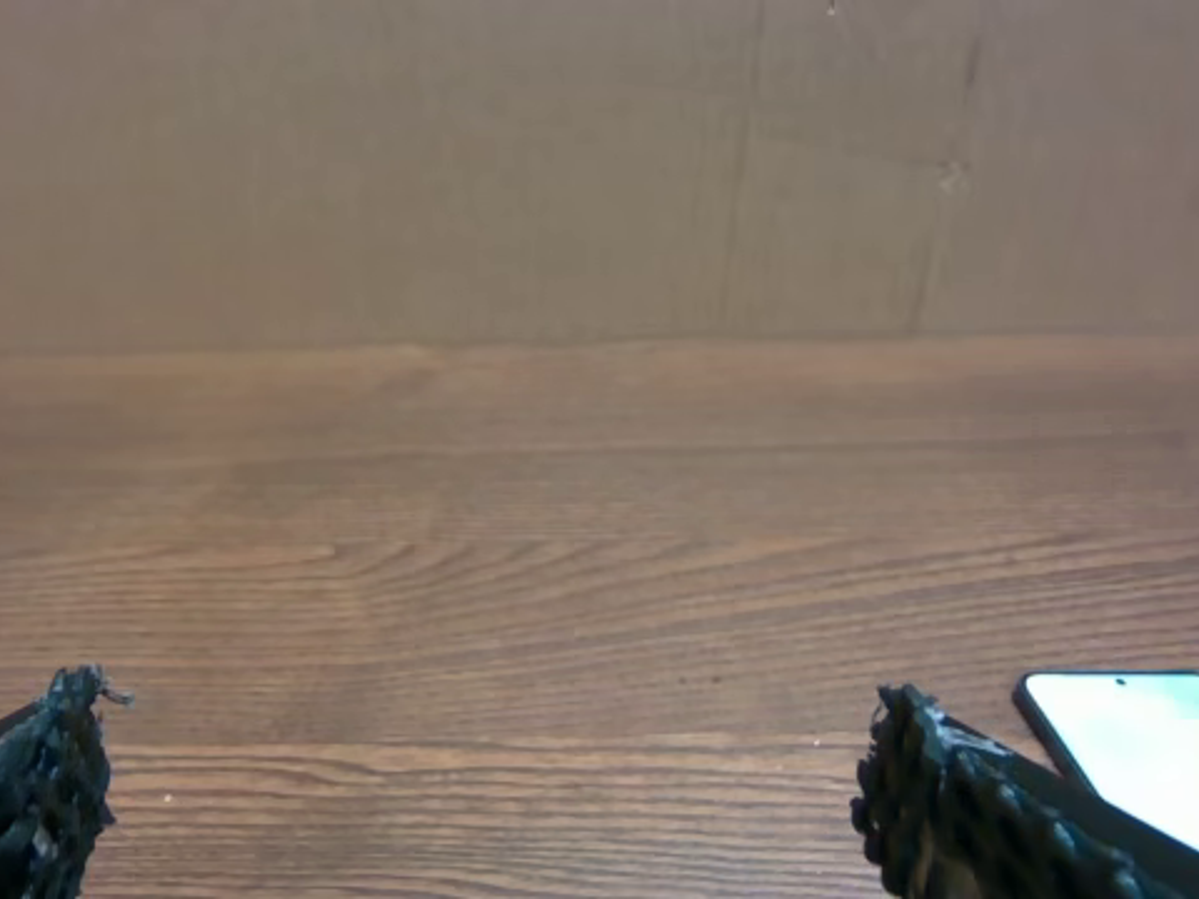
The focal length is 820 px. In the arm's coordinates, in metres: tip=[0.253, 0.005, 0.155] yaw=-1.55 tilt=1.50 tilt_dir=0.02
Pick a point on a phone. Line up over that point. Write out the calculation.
Phone: pixel (1152, 735)
Spot straight below the gripper: below the picture
Gap right in the picture ≈ 0.234 m
Gap up in the picture ≈ 0.133 m
Picture right, in the arm's axes = (cos(yaw), sin(yaw)) = (cos(-1.55), sin(-1.55)) = (0.021, -1.000)
Picture up, in the arm's axes = (-sin(yaw), cos(yaw)) = (1.000, 0.021)
Move = gap right × picture right + gap up × picture up = 0.234 × (0.021, -1.000) + 0.133 × (1.000, 0.021) = (0.138, -0.231) m
Target = tip + move = (0.253, 0.005) + (0.138, -0.231) = (0.391, -0.226) m
Length of the move = √(0.138² + (-0.231)²) = 0.269 m
Lined up already (within 0.02 m)? 0.269 ≥ 0.02, so no
